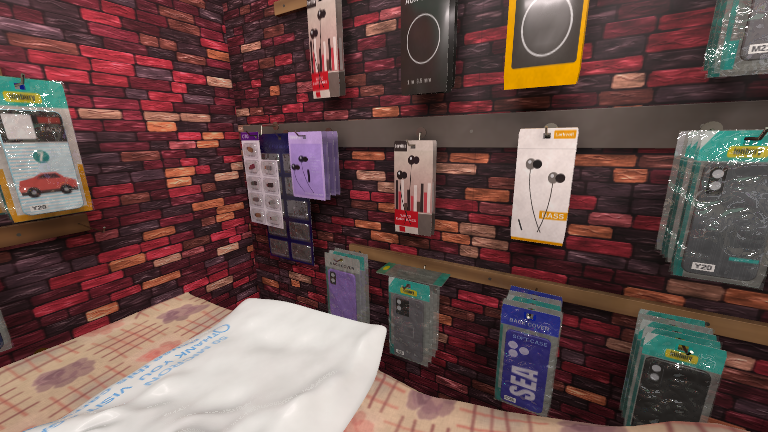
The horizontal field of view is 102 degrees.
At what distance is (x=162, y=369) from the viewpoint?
0.242 metres

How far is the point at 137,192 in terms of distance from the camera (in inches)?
34.10

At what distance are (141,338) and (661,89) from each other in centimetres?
80.1

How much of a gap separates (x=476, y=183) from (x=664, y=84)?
13.86 inches

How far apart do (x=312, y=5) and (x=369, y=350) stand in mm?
821

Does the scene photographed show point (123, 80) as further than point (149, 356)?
Yes

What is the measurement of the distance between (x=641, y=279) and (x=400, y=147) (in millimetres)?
547

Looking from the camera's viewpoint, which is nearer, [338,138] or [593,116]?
[593,116]

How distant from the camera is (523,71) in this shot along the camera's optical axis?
54.2cm

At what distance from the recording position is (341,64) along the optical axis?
2.566ft

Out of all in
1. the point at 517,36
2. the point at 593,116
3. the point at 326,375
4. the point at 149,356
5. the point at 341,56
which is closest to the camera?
the point at 326,375

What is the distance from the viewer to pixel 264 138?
98.4cm

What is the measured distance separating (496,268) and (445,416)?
57.6 cm

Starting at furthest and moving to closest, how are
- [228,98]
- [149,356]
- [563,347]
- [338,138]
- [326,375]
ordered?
[228,98] → [338,138] → [563,347] → [149,356] → [326,375]

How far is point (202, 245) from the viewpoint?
1039 millimetres

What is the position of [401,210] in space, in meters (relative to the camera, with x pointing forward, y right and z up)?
(0.763, 0.042, 0.013)

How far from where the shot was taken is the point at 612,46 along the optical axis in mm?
546

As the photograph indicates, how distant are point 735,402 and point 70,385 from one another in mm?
956

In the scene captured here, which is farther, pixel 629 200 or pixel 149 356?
pixel 629 200

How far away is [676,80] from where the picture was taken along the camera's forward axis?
514 mm

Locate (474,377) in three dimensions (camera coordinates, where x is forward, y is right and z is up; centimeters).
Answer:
(83.4, 24.0, -42.8)

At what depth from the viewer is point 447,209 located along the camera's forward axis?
76.8 cm

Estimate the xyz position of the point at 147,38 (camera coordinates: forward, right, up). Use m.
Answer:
(0.846, -0.636, 0.477)
